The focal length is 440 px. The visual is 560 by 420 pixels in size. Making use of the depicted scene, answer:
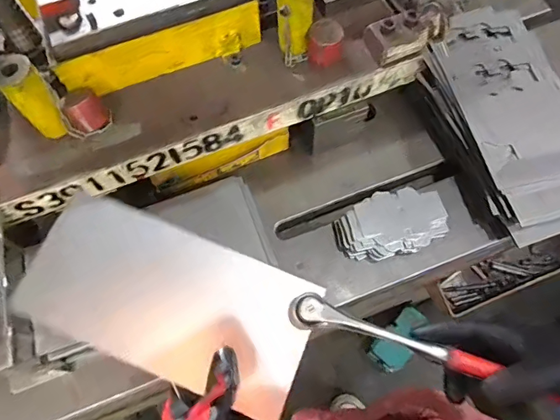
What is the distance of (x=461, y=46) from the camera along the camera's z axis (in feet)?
2.010

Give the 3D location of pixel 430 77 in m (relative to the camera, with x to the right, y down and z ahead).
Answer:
(0.209, -0.187, 0.604)

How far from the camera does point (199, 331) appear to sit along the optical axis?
1.256 feet

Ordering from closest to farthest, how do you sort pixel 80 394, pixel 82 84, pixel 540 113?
pixel 82 84 < pixel 540 113 < pixel 80 394

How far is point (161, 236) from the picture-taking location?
393 millimetres

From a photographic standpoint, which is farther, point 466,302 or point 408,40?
point 466,302

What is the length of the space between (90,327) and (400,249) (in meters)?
0.354

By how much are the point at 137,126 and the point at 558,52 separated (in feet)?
2.188

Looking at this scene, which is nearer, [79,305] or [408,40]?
[79,305]

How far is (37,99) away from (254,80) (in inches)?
9.26

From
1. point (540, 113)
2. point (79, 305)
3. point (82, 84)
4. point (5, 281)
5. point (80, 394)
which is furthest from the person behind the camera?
point (80, 394)

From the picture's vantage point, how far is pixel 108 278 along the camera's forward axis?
1.217 feet

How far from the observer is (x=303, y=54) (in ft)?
1.700

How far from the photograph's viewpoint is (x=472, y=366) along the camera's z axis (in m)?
0.355

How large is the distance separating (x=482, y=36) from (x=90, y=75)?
0.532 metres

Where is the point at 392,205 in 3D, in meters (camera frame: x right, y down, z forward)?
(0.138, -0.007, 0.543)

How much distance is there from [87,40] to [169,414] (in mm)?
372

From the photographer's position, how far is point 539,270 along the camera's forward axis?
2.711 feet

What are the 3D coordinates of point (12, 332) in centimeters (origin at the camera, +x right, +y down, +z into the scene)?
(-26.0, 11.8, 42.4)

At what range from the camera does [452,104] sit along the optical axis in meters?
0.586

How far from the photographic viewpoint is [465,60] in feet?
1.986

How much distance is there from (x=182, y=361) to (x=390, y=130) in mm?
429

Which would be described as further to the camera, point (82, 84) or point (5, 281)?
point (82, 84)
